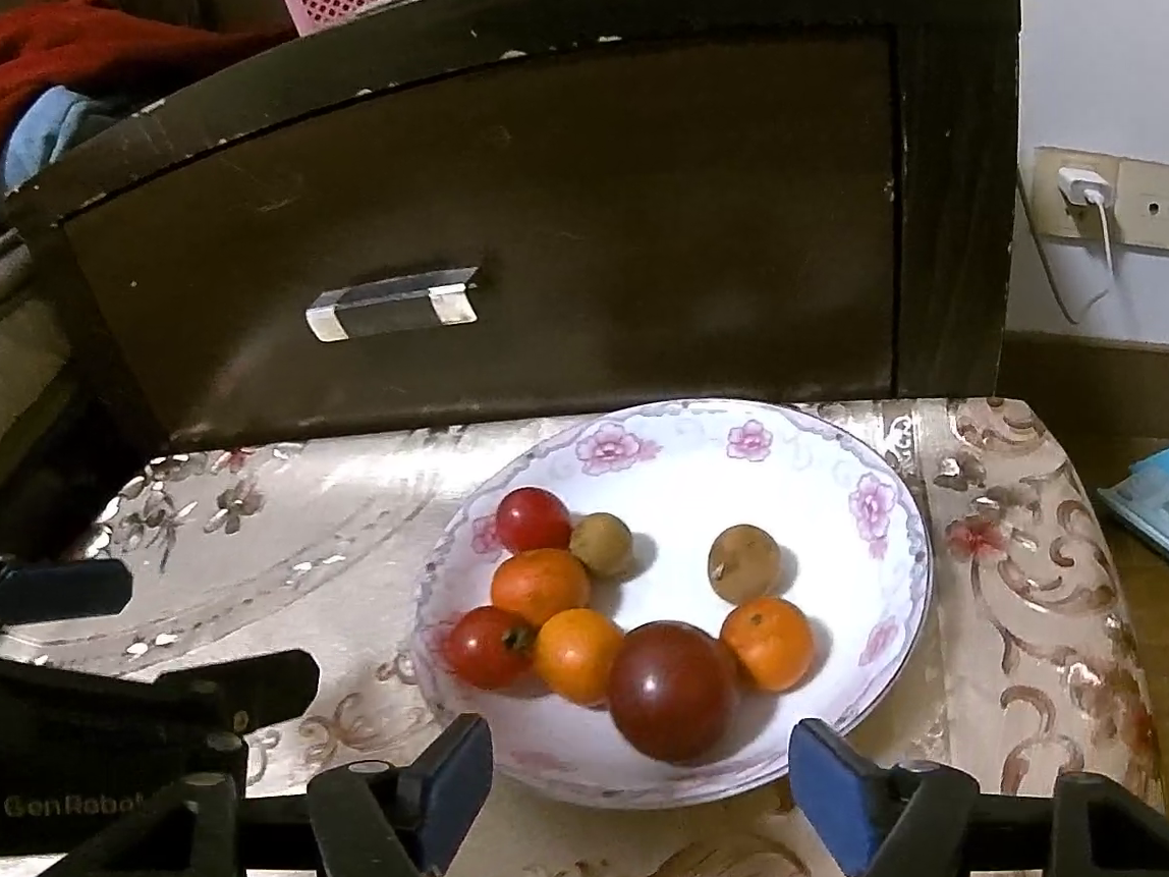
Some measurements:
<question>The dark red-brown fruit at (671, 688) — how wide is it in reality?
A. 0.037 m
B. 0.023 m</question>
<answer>A</answer>
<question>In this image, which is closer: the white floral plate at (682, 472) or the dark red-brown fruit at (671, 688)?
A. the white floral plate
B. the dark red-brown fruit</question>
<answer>B</answer>
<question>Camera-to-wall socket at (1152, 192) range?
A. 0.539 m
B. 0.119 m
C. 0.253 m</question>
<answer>A</answer>
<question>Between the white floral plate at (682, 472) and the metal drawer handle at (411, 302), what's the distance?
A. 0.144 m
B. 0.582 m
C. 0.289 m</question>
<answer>A</answer>
